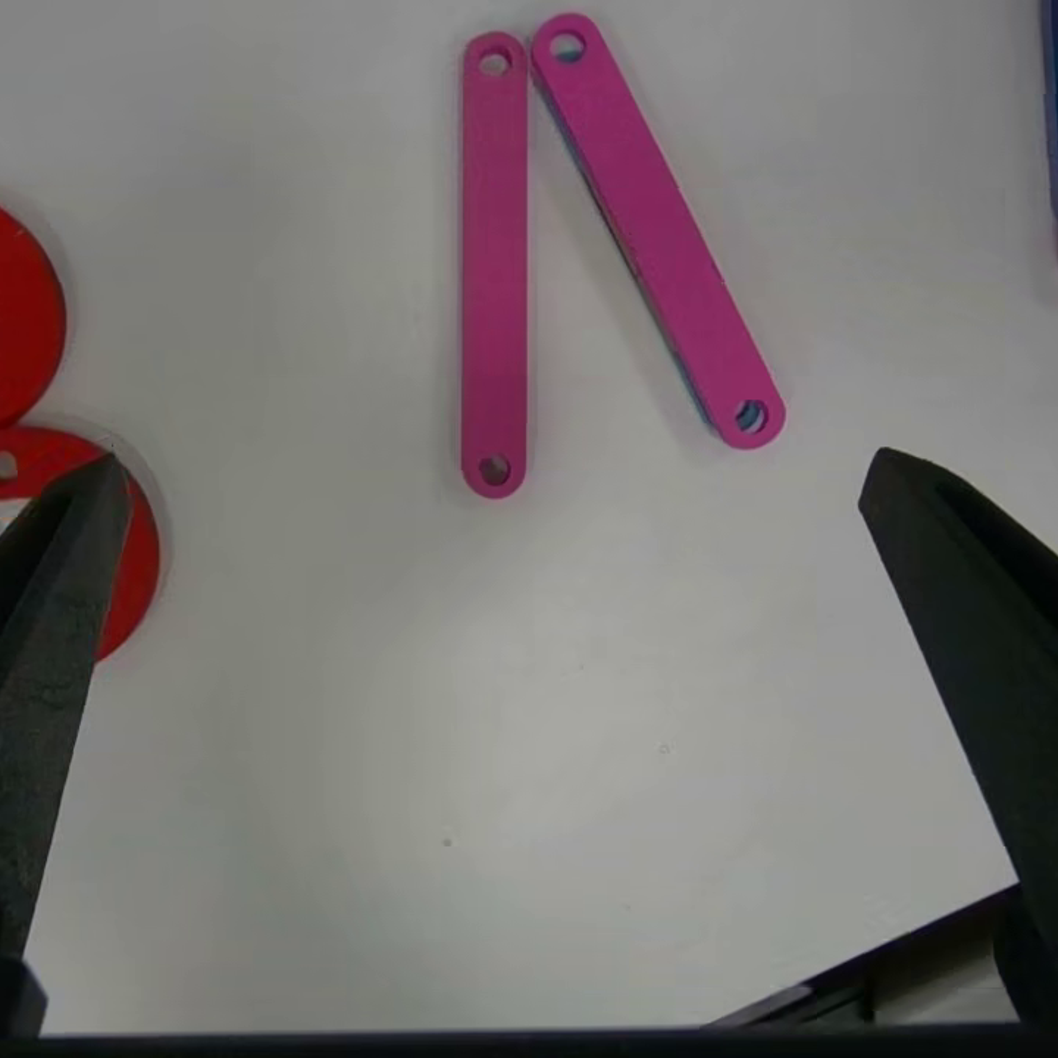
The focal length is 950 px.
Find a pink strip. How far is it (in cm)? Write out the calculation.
Pixel: (613, 144)
Opposite edges: (622, 249), (691, 214)
Span in pixels = √((691 - 622)² + (249 - 214)²) = 77 px
Actual span ≈ 2.2 cm
Distance = focal length · actual span / span in pixels = 950 · 2.2 / 77 = 27.1 cm
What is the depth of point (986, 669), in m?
0.095
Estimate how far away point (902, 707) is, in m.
0.280
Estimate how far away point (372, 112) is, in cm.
26.6
